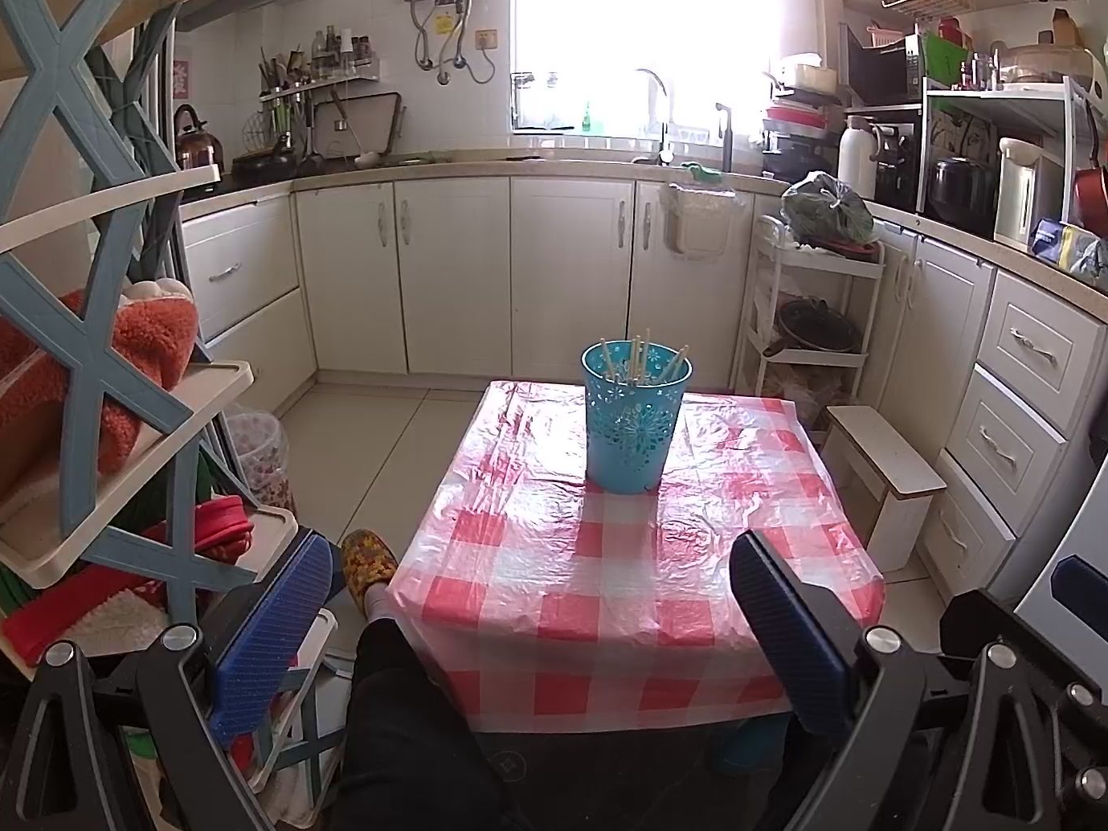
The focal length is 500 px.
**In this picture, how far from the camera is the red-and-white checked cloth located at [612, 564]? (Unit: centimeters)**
It's about 49.5 centimeters away.

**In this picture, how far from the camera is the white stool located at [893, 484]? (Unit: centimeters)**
It's about 83.2 centimeters away.

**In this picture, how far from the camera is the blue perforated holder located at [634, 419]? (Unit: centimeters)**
It's about 54.3 centimeters away.

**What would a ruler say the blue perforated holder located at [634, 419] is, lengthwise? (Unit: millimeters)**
Approximately 200 millimeters.

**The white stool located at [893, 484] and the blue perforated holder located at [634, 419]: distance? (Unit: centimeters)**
Looks like 74.0 centimeters.

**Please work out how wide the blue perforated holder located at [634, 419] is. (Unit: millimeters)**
Around 110 millimeters, I'd say.

